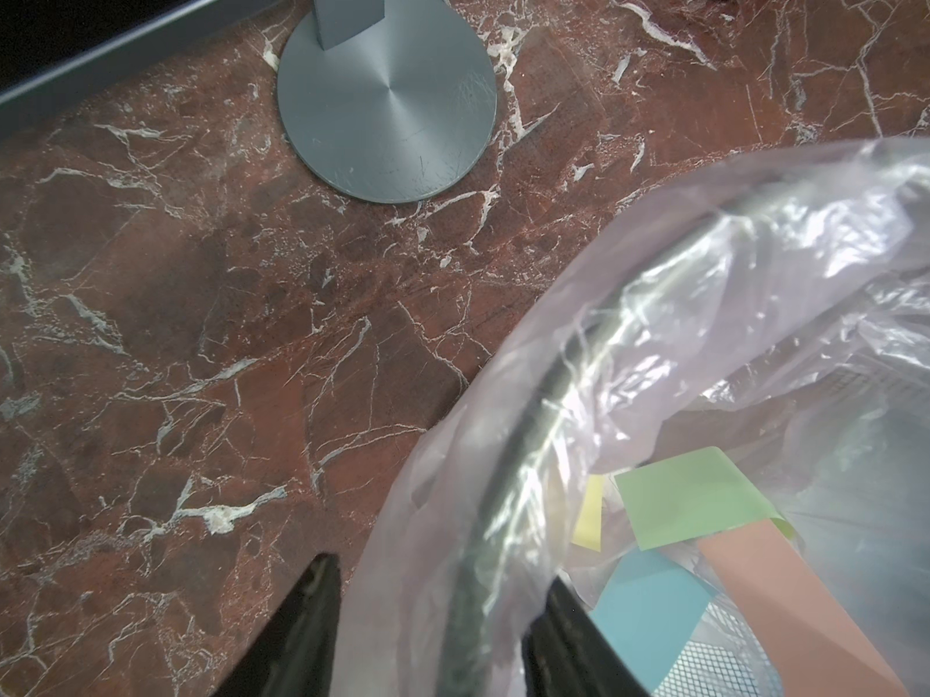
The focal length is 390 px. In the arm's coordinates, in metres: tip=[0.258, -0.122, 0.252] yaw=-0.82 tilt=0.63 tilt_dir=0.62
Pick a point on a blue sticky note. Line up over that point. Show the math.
Blue sticky note: pixel (654, 601)
Where the gripper would land: (427, 567)
Offset right in the picture ~ 0.153 m
Offset up in the picture ~ -0.073 m
Picture right, in the arm's axes = (cos(yaw), sin(yaw)) = (cos(-0.82), sin(-0.82)) = (0.682, -0.731)
Picture up, in the arm's axes = (-sin(yaw), cos(yaw)) = (0.731, 0.682)
Move = offset right * picture right + offset up * picture up = 0.153 * (0.682, -0.731) + (-0.073) * (0.731, 0.682) = (0.051, -0.162) m
Goal = tip + move = (0.258, -0.122) + (0.051, -0.162) = (0.309, -0.284) m
Distance to move = sqrt(0.051**2 + (-0.162)**2) = 0.170 m
Lined up before the move (within 0.02 m)? 0.170 >= 0.02, so no
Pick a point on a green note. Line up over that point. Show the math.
Green note: pixel (689, 497)
Where the gripper would land: (427, 567)
Offset right in the picture ~ 0.147 m
Offset up in the picture ~ -0.007 m, ignoring height (the point only appears above the landing spot because of the viewpoint)
Picture right, in the arm's axes = (cos(yaw), sin(yaw)) = (cos(-0.82), sin(-0.82)) = (0.682, -0.731)
Picture up, in the arm's axes = (-sin(yaw), cos(yaw)) = (0.731, 0.682)
Move = offset right * picture right + offset up * picture up = 0.147 * (0.682, -0.731) + (-0.007) * (0.731, 0.682) = (0.095, -0.112) m
Goal = tip + move = (0.258, -0.122) + (0.095, -0.112) = (0.353, -0.234) m
Distance to move = sqrt(0.095**2 + (-0.112)**2) = 0.147 m
Lined up before the move (within 0.02 m)? 0.147 >= 0.02, so no
